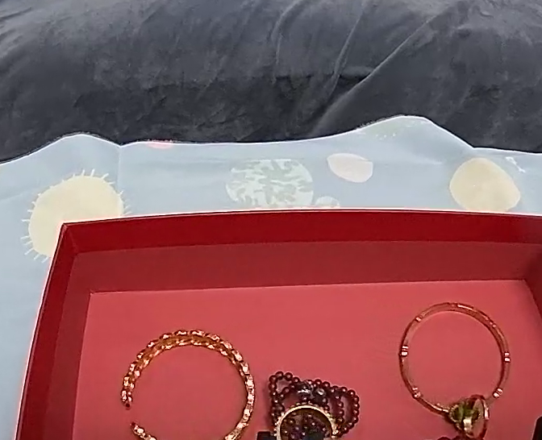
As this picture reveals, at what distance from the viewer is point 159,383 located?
0.662 ft

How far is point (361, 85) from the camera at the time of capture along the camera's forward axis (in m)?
0.723

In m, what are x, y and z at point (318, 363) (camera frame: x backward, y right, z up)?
(-0.212, 0.021, -0.063)

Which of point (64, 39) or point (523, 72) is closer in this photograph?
point (64, 39)

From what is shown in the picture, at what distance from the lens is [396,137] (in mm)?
340

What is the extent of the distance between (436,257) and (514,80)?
0.652 metres

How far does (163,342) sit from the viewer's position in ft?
0.699

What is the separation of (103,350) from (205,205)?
105 mm

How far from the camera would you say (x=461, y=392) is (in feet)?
0.665

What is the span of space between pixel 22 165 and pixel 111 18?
43.0cm

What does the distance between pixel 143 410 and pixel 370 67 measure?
0.636 metres

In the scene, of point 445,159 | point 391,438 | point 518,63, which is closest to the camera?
point 391,438

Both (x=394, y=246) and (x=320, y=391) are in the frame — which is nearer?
(x=320, y=391)

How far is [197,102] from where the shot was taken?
27.93 inches

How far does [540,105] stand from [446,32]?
0.219 meters

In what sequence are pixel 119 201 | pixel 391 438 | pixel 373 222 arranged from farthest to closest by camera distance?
pixel 119 201 > pixel 373 222 > pixel 391 438

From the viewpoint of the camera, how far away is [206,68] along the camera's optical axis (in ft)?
2.239

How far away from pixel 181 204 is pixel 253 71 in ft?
1.497

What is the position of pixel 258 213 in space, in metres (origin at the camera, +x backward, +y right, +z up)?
(-0.212, -0.005, 0.003)

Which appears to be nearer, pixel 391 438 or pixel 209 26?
pixel 391 438

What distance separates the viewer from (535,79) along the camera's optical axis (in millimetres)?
741

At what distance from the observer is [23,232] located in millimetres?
267

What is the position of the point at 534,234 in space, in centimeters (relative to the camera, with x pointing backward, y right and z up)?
(-22.8, 13.3, -0.3)
